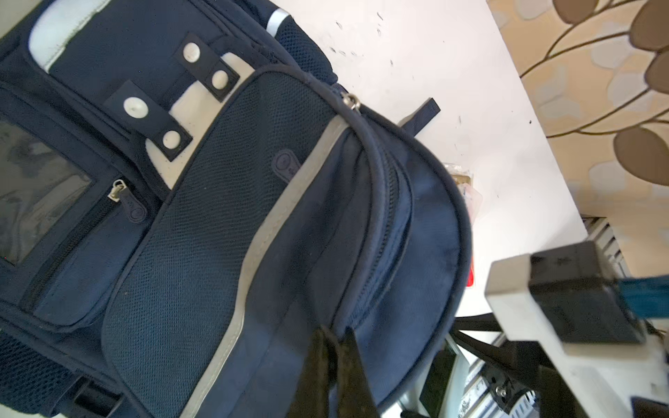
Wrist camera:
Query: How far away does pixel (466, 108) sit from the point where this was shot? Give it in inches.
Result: It's about 15.2 in away.
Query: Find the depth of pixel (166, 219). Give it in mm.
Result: I'd estimate 159 mm.
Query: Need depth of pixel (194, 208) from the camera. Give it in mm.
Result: Roughly 151 mm.
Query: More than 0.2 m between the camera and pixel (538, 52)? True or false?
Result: true
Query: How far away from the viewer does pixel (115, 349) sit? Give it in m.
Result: I'd estimate 0.162 m.
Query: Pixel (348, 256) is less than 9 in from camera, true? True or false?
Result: true
